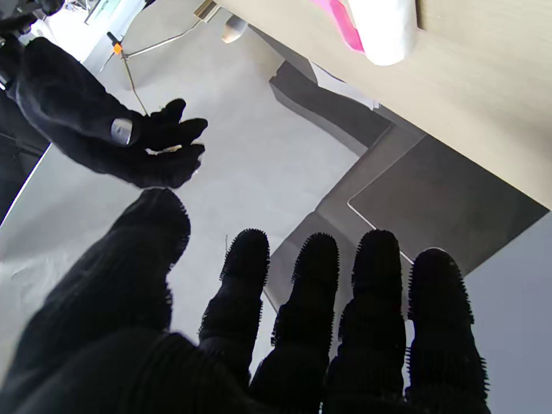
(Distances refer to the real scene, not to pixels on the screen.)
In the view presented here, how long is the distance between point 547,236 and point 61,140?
0.369 meters

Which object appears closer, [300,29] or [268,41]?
[300,29]

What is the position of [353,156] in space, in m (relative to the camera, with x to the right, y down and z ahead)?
(0.145, -0.095, 0.592)

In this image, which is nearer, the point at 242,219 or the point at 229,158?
the point at 242,219

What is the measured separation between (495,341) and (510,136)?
7.75 inches

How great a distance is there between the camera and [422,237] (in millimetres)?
474

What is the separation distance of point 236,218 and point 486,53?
50.4 cm

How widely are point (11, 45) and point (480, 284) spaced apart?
0.395 metres

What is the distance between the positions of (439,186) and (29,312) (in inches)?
41.34

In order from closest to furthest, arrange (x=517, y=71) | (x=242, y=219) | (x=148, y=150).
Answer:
(x=517, y=71), (x=148, y=150), (x=242, y=219)

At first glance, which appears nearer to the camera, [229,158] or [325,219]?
[325,219]

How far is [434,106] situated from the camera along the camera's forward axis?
0.363 metres

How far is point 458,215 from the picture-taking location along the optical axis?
18.23 inches

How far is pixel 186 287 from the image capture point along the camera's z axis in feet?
2.129

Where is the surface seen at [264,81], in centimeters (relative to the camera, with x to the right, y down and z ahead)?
(-2.8, -31.3, 79.3)

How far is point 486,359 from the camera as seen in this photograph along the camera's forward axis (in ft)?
0.627

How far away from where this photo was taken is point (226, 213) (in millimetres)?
674

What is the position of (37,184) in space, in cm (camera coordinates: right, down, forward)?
(-77.1, -7.1, 100.4)

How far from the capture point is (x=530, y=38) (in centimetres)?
19.2

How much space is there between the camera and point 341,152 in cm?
61.0

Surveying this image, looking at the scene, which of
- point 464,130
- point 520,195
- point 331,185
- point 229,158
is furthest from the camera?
point 229,158

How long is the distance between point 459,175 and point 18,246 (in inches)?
49.90

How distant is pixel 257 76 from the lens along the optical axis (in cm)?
79.9
